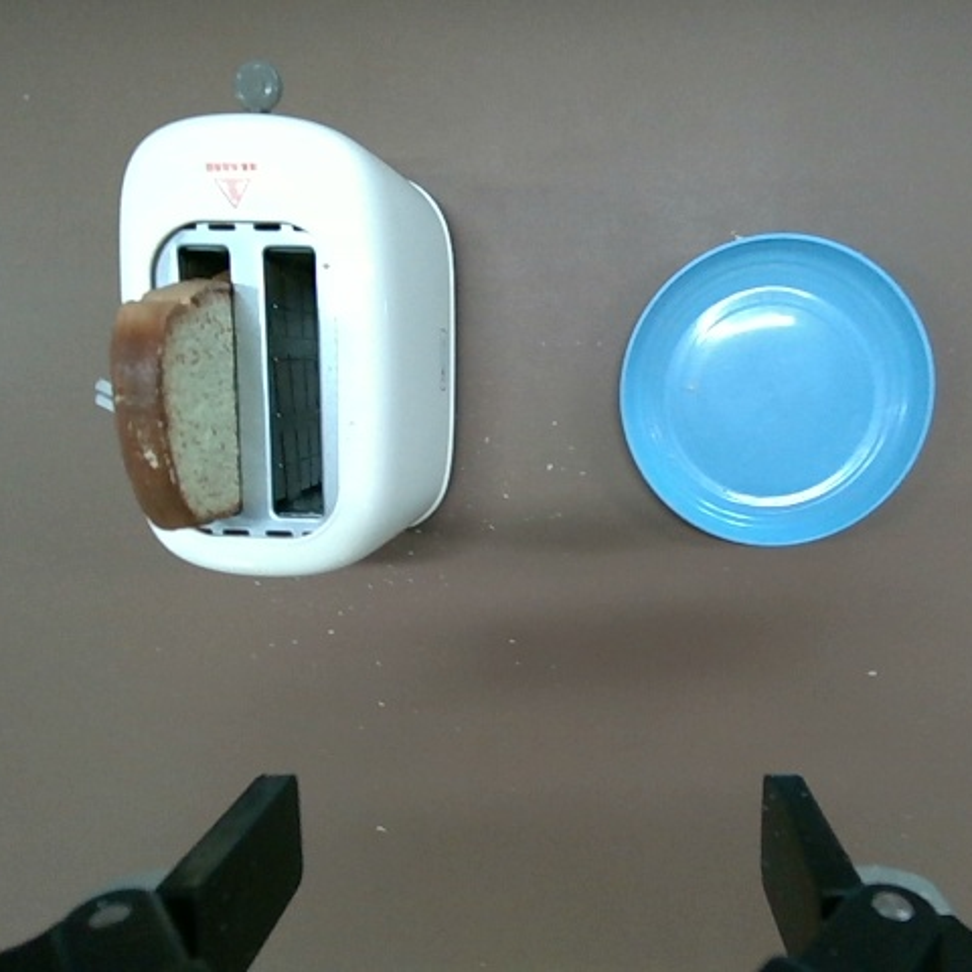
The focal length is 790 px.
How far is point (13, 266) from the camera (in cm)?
53.1
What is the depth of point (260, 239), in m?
0.367
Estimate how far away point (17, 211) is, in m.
0.524
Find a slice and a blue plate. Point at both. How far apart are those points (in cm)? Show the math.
Slice: at (175, 335), depth ≈ 31.9 cm
Blue plate: at (776, 369), depth ≈ 51.6 cm
Offset in the image plane ≈ 29.4 cm
Depth offset = 51.6 − 31.9 = 19.7 cm
Total distance = √(offset in the image plane² + depth offset²) = √(29.4² + 19.7²) = 35.4 cm
